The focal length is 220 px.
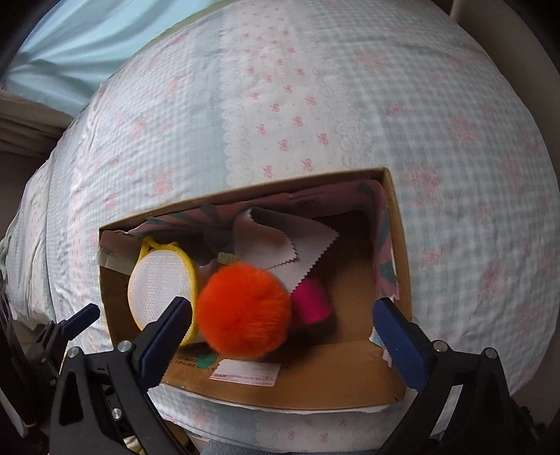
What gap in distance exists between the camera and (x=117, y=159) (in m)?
0.328

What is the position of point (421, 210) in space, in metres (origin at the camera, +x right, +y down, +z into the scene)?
(0.150, -0.031, 0.193)

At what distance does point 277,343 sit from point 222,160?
22.6 cm

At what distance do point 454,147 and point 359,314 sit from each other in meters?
0.230

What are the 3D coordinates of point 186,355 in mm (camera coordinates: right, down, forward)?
(-111, 137, 209)

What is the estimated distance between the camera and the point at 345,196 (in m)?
0.161

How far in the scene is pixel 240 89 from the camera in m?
0.258

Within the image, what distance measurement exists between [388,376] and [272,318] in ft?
0.347

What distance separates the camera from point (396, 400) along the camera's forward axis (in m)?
0.102

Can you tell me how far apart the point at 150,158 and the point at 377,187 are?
0.347m

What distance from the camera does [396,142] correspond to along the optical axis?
0.657 feet

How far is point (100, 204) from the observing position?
0.340 m

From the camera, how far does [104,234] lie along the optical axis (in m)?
0.201

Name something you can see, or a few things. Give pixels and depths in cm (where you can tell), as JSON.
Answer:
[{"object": "orange pompom", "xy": [245, 310], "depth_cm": 13.6}, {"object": "scrubber", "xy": [159, 291], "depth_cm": 18.8}, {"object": "box", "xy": [245, 196], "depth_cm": 15.0}, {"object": "pale blue curtain", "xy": [70, 42]}]

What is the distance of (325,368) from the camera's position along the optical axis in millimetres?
161

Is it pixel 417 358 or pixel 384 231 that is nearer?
pixel 417 358

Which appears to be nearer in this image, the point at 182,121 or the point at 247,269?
the point at 247,269

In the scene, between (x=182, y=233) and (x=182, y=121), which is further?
(x=182, y=121)
